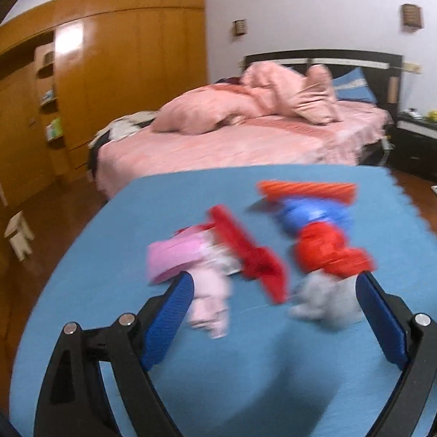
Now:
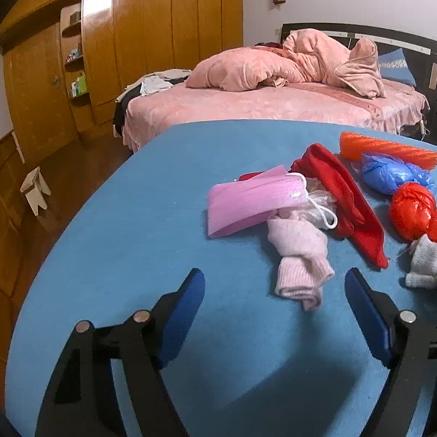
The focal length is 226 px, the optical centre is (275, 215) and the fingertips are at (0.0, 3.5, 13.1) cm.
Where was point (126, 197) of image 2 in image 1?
[91, 253]
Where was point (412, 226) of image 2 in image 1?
[311, 263]
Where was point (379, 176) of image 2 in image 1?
[294, 217]
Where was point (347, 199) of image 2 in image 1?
[242, 250]
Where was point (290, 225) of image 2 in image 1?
[198, 274]
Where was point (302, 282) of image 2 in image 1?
[202, 317]
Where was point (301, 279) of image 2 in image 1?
[202, 315]
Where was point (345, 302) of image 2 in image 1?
[243, 331]
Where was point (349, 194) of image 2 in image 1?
[243, 246]
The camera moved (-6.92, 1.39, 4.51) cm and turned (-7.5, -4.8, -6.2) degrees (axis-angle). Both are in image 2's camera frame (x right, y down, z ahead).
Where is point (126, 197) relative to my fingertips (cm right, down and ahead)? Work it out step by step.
Same point in image 1: (91, 253)
Lens distortion: too large to triangulate
Depth by eye ≈ 23.5 cm
Right of the camera ≈ -18.5 cm
Down from the camera ≈ -2.3 cm
From the fingertips = (right, down, depth) − fingertips = (-18.5, -2.3, 23.5) − (0.0, 3.5, 13.1) = (-18.5, -5.8, 10.4) cm
Would the fingertips close on that exact spot? no
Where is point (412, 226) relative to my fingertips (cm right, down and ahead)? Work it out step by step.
Same point in image 1: (311, 263)
Lens distortion: too large to triangulate
Depth by eye ≈ 17.2 cm
Right of the camera ≈ 12.1 cm
Down from the camera ≈ 0.9 cm
From the fingertips = (right, down, depth) − fingertips = (12.1, 0.9, 17.2) − (0.0, 3.5, 13.1) = (12.1, -2.6, 4.1) cm
Would the fingertips close on that exact spot? no
